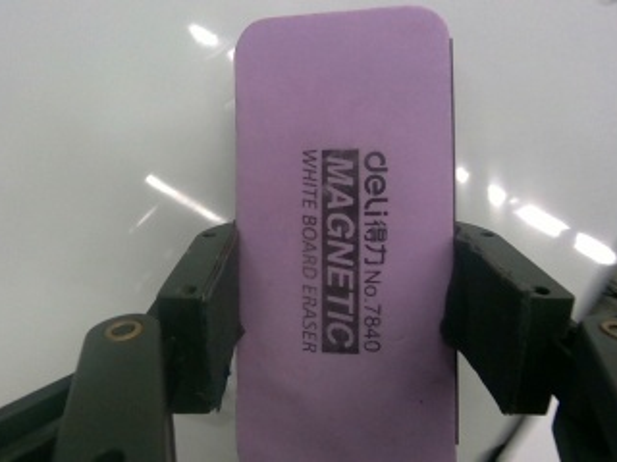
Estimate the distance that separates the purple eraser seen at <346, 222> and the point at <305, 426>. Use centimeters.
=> 4.9 cm.
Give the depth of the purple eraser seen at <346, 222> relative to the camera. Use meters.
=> 0.098 m.
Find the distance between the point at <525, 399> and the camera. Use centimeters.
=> 7.1 cm.
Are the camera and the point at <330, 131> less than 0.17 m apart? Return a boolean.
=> True
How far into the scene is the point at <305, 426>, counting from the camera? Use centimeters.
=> 9.9 cm.
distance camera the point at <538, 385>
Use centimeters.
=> 7.1 cm.
